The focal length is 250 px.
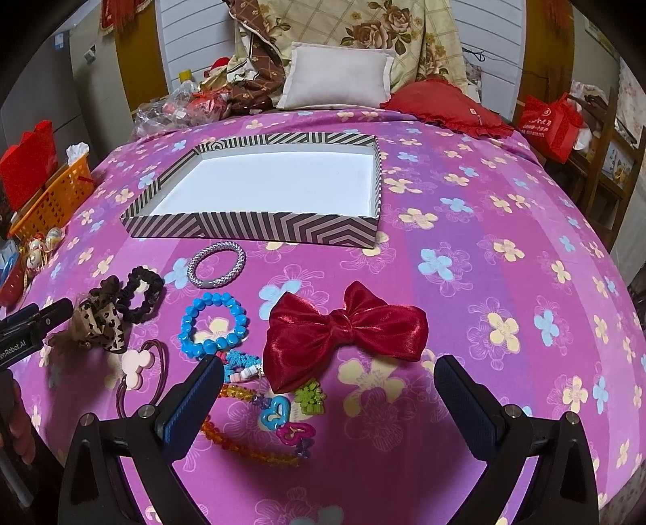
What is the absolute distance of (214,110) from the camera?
70.5 centimetres

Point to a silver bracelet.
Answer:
[217,265]

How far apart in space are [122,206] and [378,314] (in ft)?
1.603

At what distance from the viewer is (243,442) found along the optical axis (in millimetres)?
134

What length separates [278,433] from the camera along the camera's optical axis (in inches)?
5.13

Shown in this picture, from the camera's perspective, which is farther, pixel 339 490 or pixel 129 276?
pixel 129 276

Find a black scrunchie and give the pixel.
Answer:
(141, 294)

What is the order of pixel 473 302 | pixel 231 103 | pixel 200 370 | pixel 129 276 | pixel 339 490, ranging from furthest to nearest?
pixel 231 103, pixel 129 276, pixel 473 302, pixel 339 490, pixel 200 370

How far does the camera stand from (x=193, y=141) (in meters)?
0.496

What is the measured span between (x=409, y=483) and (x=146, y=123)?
1.159m

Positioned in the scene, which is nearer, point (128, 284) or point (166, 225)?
point (128, 284)

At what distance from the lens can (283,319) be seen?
16.5 cm

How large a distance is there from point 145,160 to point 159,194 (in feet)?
1.165

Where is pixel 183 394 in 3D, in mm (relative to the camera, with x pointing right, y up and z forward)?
(-50, -38, 71)

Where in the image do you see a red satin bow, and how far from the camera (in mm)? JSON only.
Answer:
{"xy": [347, 327], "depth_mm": 159}

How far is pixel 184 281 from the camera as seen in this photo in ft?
0.717

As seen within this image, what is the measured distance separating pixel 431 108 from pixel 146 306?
2.571ft

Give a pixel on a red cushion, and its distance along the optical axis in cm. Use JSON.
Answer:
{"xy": [448, 108], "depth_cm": 50.6}

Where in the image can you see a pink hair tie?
[135, 365]

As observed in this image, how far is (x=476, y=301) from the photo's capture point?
0.193 meters

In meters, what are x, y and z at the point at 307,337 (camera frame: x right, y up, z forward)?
(-0.011, -0.032, 0.156)

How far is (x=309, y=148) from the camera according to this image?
36.6cm

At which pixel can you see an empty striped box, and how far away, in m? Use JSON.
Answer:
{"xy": [258, 230], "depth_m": 0.233}
